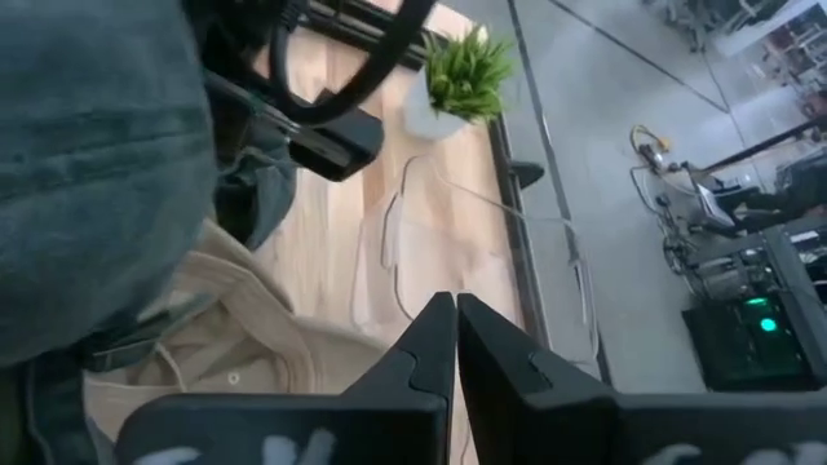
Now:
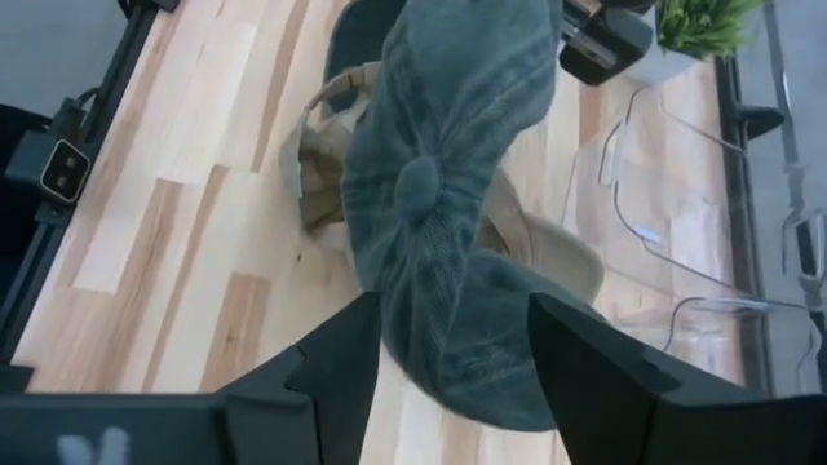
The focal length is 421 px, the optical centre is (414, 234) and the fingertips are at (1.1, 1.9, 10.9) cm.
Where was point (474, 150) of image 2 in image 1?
out of view
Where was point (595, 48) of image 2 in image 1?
[323, 144]
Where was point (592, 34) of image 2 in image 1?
[318, 131]
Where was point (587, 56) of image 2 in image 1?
[317, 152]
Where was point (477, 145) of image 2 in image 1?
out of view
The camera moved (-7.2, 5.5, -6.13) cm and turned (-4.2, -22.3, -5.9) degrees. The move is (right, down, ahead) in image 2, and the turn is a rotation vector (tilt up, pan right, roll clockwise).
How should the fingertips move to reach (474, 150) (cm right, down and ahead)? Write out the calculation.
Same point in image 1: out of view, so can't triangulate
Depth: about 11.3 cm
Right of the camera = (x - centre x) * depth / focal length = (474 - 414) * 11.3 / 421 = 1.6 cm
Down from the camera = (y - centre y) * depth / focal length = (150 - 234) * 11.3 / 421 = -2.3 cm
From the fingertips = (right, down, depth) - fingertips = (1.6, -2.3, 11.3) - (1.1, 1.9, 10.9) = (0.5, -4.2, 0.4) cm
Between the fingers? no
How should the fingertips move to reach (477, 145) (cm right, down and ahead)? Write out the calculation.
Same point in image 1: out of view, so can't triangulate
Depth: about 11.3 cm
Right of the camera = (x - centre x) * depth / focal length = (477 - 414) * 11.3 / 421 = 1.7 cm
Down from the camera = (y - centre y) * depth / focal length = (145 - 234) * 11.3 / 421 = -2.4 cm
From the fingertips = (right, down, depth) - fingertips = (1.7, -2.4, 11.3) - (1.1, 1.9, 10.9) = (0.6, -4.3, 0.4) cm
Between the fingers? no
